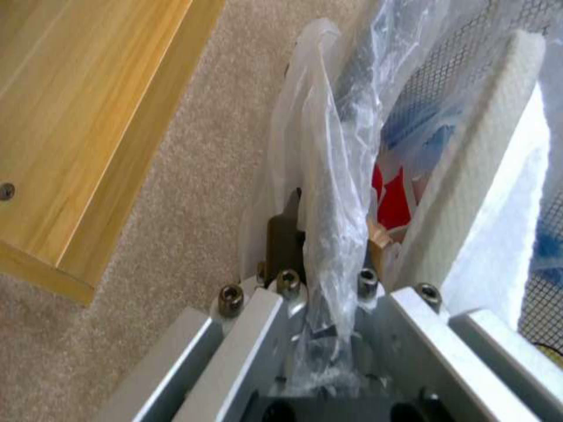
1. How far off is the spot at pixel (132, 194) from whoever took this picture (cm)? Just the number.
33.9
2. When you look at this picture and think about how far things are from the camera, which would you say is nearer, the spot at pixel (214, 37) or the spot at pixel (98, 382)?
spot at pixel (98, 382)
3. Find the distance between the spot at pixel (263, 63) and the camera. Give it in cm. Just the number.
50.7
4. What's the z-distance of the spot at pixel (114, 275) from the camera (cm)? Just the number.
34.3
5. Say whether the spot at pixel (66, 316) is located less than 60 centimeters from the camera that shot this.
Yep
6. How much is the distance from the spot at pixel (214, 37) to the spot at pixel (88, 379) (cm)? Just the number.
39.4
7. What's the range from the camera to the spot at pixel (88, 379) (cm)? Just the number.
33.7
